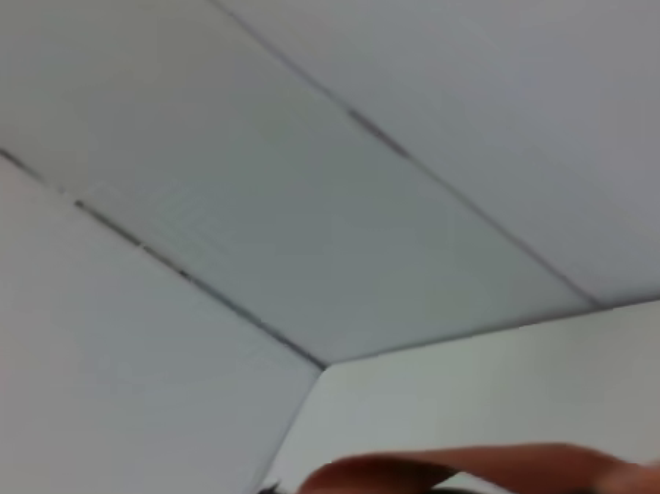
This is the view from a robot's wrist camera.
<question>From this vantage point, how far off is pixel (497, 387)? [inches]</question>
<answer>24.2 inches</answer>
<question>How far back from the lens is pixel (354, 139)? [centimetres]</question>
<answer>53.8 centimetres</answer>
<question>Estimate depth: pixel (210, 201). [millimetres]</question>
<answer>708 millimetres</answer>
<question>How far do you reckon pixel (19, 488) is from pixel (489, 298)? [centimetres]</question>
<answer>45.4 centimetres</answer>
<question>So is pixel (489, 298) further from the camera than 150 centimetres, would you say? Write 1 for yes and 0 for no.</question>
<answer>0</answer>
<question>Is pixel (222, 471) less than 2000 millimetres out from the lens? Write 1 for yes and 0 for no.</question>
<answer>1</answer>
